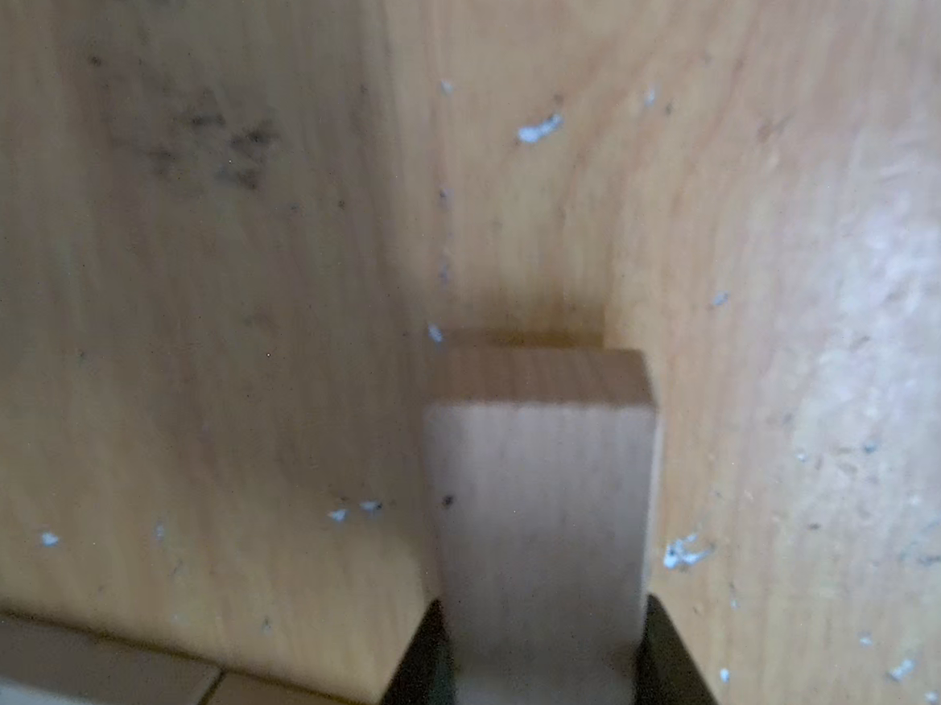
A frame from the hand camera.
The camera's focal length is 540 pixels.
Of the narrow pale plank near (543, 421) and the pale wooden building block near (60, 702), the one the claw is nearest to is the narrow pale plank.
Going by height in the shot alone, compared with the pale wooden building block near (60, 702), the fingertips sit higher.
